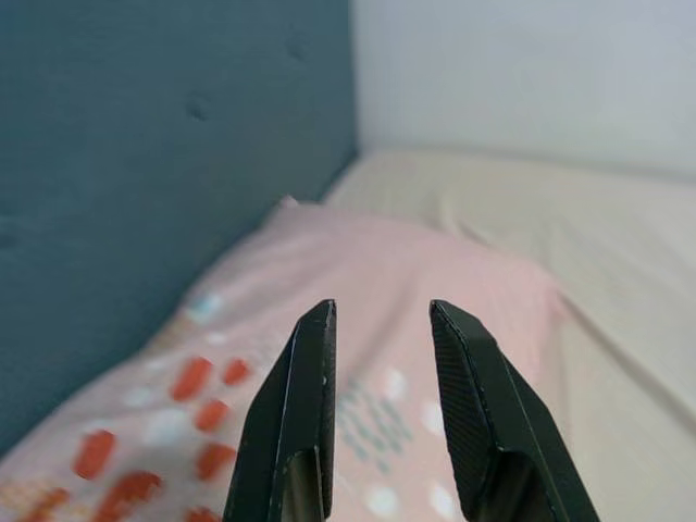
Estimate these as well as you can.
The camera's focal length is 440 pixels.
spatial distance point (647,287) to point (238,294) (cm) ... 50
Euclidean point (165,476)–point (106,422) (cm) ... 7
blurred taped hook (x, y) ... No blurred taped hook in view
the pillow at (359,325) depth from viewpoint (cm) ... 36
